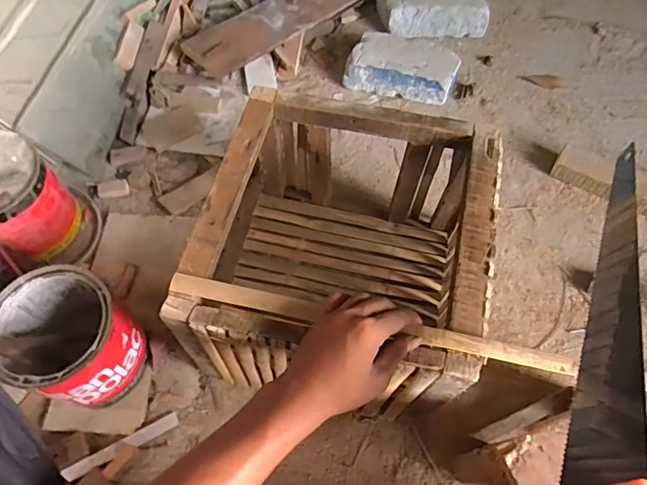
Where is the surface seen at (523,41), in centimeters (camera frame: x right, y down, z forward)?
(43.7, -44.1, 105.4)

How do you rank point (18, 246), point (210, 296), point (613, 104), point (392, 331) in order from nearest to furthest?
point (392, 331) < point (210, 296) < point (18, 246) < point (613, 104)

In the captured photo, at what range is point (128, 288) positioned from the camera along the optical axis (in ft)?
2.51

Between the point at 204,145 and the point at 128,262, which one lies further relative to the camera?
the point at 204,145

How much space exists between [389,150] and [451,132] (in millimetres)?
312

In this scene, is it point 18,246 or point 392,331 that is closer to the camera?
point 392,331

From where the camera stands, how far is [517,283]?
779 millimetres

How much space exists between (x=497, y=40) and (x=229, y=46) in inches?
22.68

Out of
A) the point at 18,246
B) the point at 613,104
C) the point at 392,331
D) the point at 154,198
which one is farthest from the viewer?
the point at 613,104

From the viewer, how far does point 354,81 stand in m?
0.96

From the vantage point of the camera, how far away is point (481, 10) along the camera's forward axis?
1.00m

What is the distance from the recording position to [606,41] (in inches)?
41.48

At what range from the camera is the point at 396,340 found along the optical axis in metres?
0.44

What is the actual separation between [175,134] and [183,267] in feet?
1.69

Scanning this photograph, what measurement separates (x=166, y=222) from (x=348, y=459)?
47.3cm

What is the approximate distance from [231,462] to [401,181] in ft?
1.54

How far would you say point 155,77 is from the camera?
3.131 ft

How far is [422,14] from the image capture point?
1.02m

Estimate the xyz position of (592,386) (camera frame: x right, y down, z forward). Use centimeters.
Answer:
(25.6, 13.7, 45.8)

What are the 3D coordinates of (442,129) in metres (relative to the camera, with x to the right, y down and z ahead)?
(0.148, -0.140, 0.596)

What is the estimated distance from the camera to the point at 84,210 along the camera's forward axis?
0.85m

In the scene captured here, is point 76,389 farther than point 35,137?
No

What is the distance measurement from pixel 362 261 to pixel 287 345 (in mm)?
326
